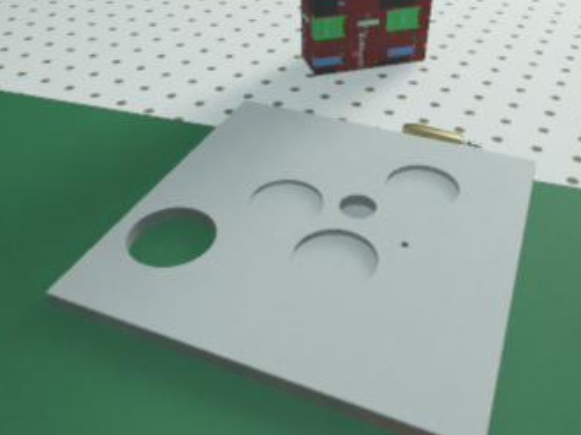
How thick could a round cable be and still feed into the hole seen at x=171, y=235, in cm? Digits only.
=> 4.6
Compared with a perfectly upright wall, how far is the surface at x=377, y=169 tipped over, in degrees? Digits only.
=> 89
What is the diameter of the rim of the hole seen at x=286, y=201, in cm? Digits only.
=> 4.1
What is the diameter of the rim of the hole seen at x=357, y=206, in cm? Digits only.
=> 2.1
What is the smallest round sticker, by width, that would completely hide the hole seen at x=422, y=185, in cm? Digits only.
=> 4.1
